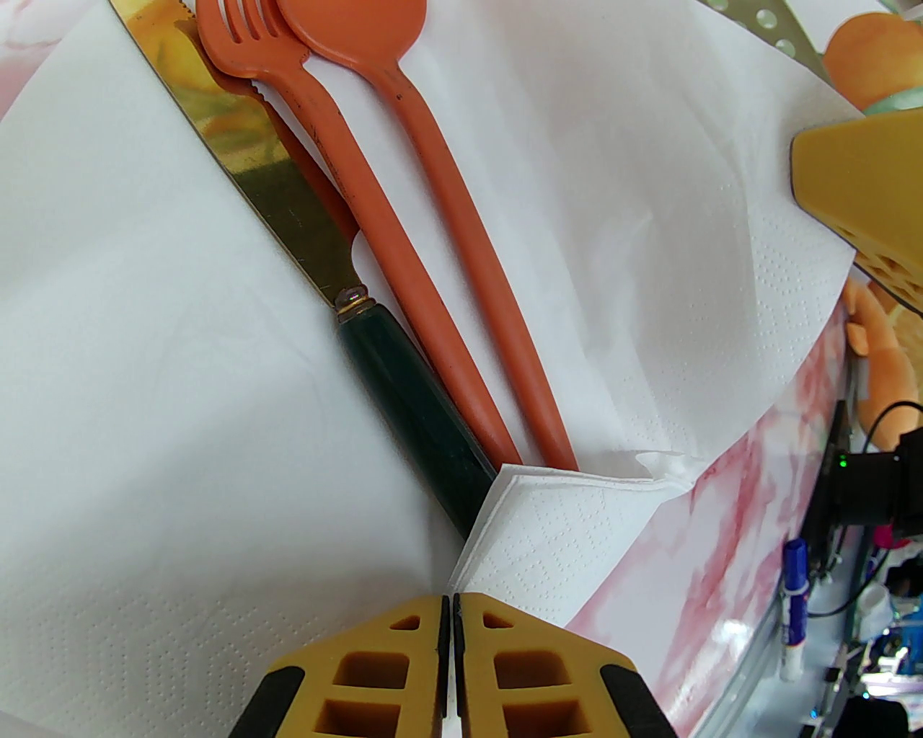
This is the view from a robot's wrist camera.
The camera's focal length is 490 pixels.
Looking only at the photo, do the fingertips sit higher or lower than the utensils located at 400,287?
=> lower
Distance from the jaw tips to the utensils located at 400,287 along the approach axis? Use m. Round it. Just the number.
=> 0.03
